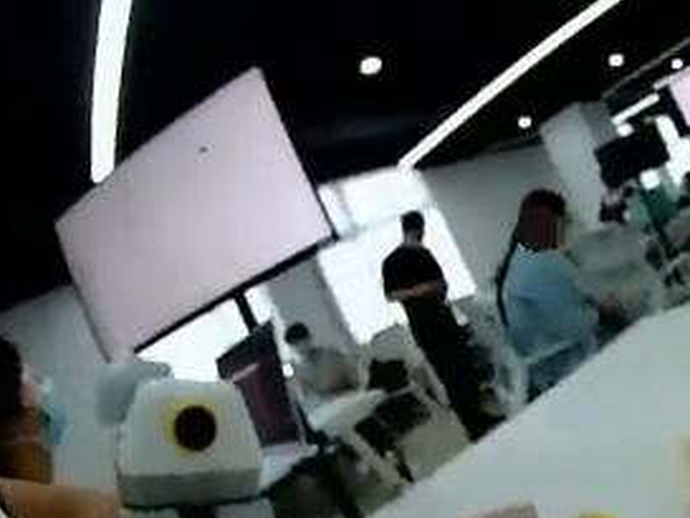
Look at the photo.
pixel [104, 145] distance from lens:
2803 millimeters
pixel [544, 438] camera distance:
712 millimeters
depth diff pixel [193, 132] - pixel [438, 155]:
-5103 millimeters
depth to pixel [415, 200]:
6157 millimeters
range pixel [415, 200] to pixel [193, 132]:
5324 millimeters
